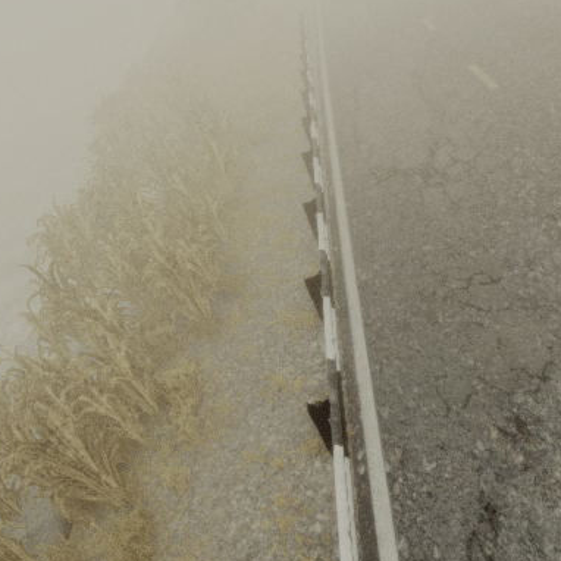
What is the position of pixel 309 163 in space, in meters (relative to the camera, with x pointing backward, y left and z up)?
(-9.79, -0.57, 2.49)

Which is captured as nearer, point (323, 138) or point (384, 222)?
point (384, 222)

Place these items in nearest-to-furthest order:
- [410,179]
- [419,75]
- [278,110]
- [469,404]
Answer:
[469,404]
[410,179]
[419,75]
[278,110]

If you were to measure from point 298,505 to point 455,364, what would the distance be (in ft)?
7.68

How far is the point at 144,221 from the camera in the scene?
881 centimetres

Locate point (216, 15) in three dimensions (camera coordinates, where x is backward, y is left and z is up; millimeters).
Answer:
(-28095, 4105, 17003)

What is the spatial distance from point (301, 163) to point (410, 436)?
7699 millimetres

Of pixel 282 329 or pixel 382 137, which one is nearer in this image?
pixel 282 329

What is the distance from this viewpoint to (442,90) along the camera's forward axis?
11.1m

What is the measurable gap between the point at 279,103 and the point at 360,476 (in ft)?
41.9

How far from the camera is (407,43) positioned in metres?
14.7

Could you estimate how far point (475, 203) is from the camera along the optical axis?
767 cm

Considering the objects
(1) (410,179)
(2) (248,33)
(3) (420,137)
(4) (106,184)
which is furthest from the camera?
(2) (248,33)

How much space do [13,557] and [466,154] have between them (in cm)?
893

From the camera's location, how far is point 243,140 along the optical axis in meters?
14.0

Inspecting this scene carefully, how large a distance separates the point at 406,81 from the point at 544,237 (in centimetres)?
743

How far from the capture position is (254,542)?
17.2ft

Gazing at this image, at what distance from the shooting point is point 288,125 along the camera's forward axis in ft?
45.1

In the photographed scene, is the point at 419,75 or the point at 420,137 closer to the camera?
the point at 420,137

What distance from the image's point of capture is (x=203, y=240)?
319 inches

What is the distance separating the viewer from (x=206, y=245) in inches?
357
